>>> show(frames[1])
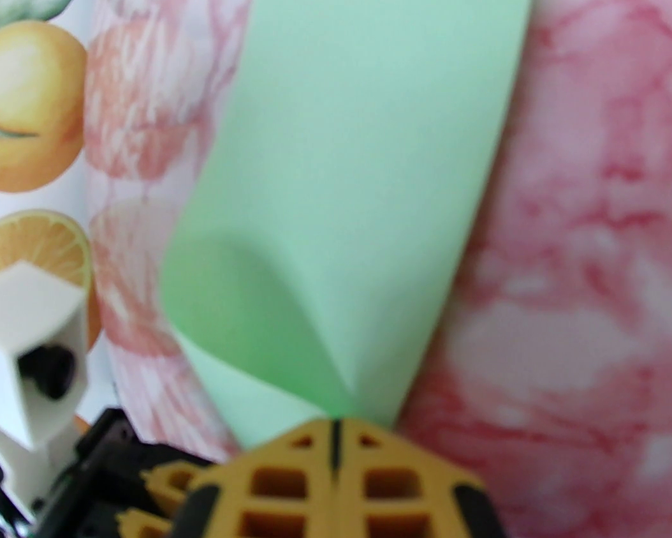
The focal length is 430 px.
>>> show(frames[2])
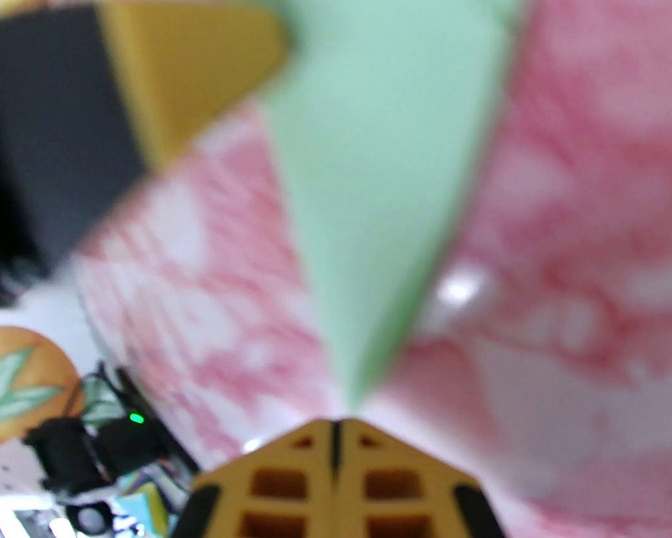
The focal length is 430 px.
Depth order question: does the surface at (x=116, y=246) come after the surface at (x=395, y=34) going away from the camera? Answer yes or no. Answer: Yes.
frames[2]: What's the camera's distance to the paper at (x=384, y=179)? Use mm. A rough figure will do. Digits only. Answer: 83
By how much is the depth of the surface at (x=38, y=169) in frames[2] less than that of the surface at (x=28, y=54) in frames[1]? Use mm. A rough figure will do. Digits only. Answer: 389
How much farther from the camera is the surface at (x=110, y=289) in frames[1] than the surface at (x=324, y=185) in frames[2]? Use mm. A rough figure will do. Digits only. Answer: 321
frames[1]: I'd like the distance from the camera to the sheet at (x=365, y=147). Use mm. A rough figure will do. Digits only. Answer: 84
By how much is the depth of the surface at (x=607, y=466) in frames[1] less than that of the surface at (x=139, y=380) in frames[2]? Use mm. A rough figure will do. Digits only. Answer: 318
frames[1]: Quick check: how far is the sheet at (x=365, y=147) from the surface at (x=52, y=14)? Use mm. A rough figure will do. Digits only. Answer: 694
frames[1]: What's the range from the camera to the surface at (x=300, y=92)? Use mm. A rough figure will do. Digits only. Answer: 96
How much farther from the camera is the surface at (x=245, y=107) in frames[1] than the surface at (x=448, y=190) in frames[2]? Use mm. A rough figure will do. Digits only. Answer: 41
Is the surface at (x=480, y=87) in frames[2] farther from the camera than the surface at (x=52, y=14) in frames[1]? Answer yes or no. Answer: No.
